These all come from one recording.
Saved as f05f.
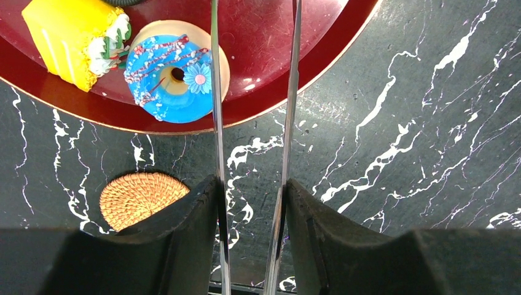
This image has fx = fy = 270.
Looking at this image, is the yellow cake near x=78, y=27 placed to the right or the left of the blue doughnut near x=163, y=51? left
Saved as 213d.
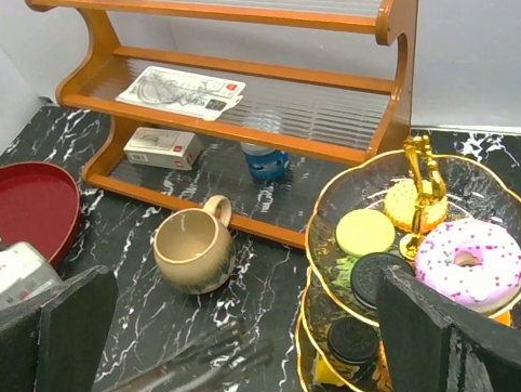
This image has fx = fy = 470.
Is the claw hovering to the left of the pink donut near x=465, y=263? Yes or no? yes
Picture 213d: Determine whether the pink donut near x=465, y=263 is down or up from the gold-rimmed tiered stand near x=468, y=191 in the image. down
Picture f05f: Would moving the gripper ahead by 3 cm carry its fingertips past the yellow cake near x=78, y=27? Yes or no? no
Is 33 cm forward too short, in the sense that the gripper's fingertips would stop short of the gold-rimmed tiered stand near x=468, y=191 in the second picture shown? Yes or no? no
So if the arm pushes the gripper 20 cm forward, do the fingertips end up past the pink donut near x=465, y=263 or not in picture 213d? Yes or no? yes
